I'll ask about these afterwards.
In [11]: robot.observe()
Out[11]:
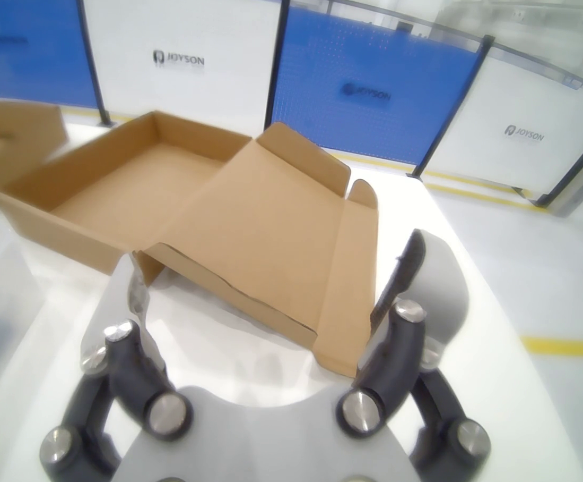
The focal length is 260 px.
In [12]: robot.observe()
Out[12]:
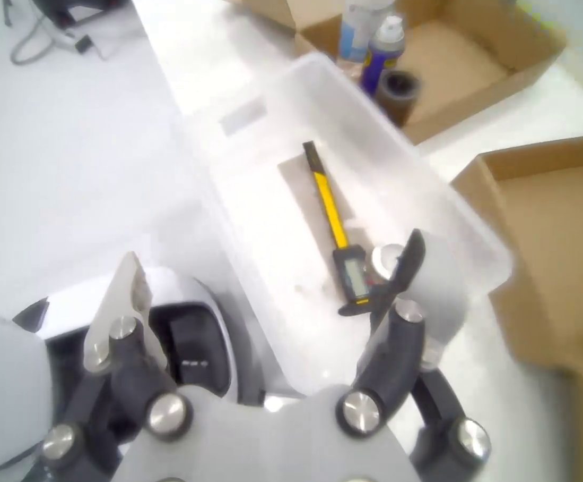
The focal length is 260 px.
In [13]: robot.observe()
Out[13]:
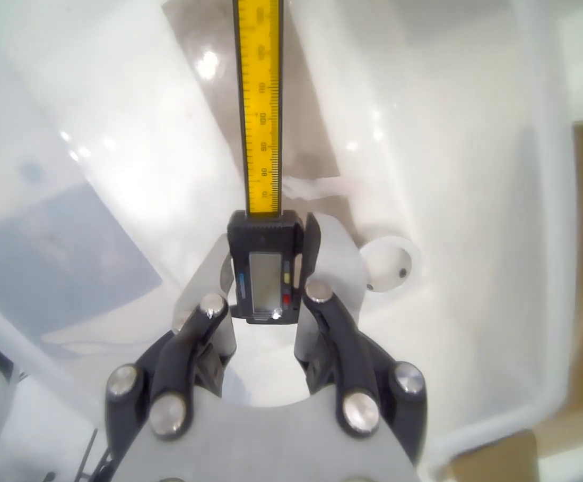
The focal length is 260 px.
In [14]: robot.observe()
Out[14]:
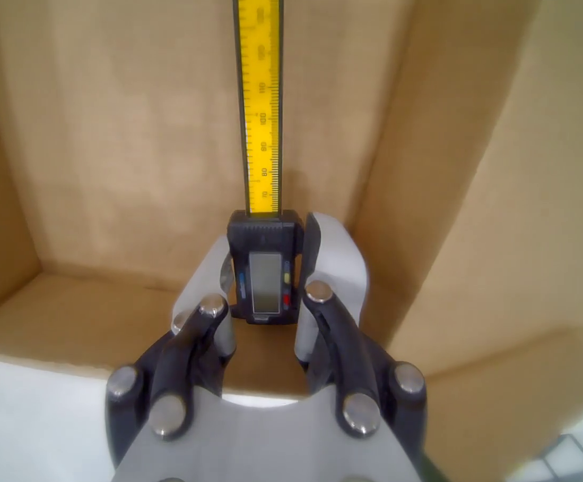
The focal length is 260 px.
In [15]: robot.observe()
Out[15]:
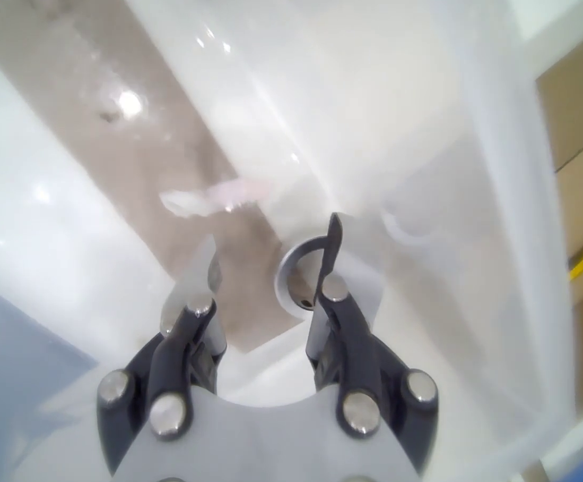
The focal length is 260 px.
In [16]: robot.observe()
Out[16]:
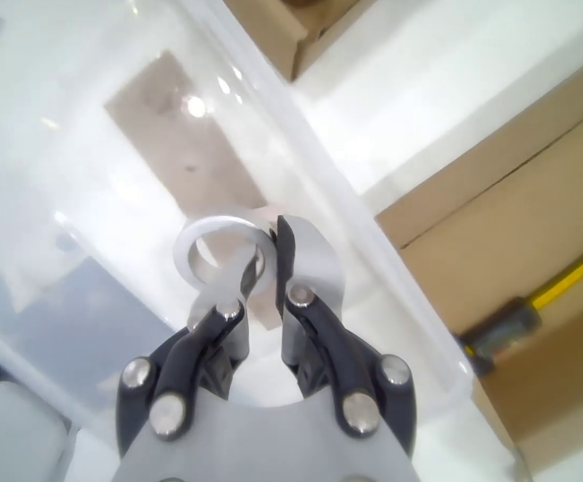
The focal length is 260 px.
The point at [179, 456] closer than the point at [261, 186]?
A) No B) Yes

B

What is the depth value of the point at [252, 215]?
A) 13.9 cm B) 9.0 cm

A

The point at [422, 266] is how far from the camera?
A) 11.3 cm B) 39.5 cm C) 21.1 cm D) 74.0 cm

C

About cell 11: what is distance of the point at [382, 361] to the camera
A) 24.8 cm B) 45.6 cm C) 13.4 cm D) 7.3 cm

D

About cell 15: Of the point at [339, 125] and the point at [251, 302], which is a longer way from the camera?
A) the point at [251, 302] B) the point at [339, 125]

A

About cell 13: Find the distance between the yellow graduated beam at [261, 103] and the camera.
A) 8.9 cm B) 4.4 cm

A

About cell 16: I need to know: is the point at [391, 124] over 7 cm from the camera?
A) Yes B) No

A

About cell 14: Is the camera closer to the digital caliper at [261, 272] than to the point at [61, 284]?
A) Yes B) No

A

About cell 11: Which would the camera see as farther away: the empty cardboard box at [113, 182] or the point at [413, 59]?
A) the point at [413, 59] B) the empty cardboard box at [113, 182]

A

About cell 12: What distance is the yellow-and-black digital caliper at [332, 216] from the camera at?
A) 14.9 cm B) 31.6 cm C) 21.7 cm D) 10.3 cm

B

